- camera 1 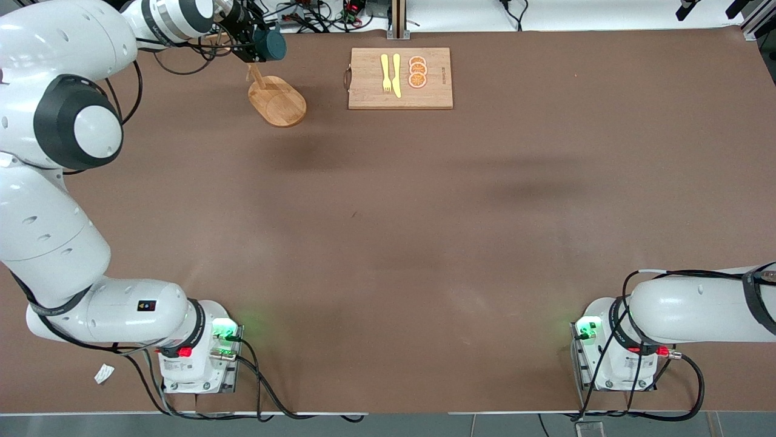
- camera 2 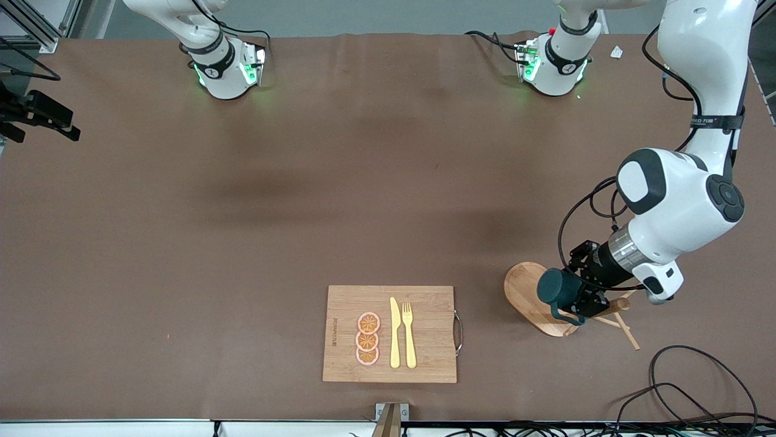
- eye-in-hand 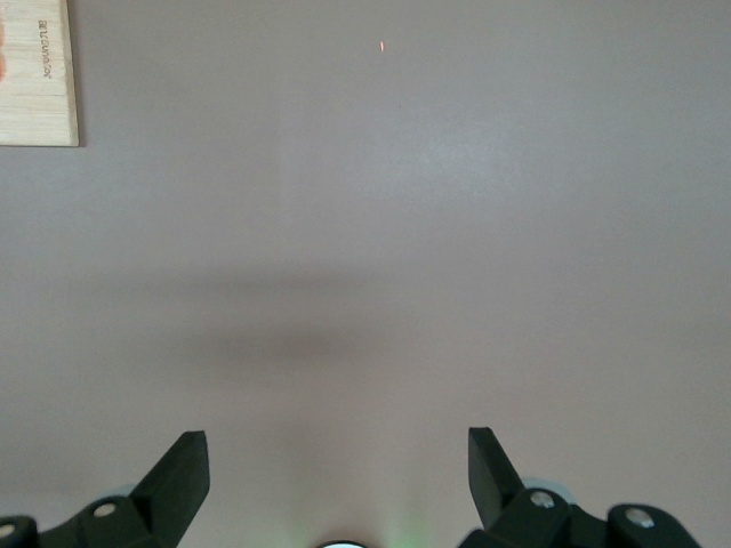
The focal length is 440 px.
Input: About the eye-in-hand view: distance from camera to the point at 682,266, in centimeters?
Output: 61.6 centimeters
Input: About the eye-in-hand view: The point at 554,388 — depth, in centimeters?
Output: 65.0 centimeters
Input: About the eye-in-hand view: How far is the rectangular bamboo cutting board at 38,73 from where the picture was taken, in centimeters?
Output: 57.7 centimeters
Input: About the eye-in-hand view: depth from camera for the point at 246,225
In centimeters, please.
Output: 62.1 centimeters
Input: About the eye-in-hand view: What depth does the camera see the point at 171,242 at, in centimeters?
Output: 62.7 centimeters
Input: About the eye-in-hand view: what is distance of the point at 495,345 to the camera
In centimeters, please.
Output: 64.2 centimeters
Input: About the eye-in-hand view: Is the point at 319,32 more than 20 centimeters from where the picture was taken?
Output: Yes
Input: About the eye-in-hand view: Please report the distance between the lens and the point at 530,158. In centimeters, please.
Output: 59.6 centimeters
